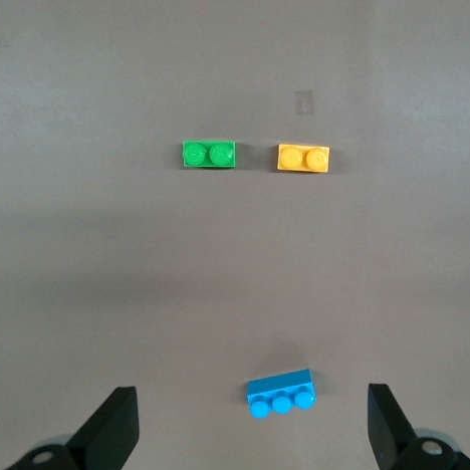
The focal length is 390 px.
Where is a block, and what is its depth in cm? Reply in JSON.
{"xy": [279, 392], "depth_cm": 54.6}
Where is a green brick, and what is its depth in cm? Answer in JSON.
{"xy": [199, 153], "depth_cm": 46.1}
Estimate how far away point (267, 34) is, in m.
0.480
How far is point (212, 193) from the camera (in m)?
0.520
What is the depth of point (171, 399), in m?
0.583
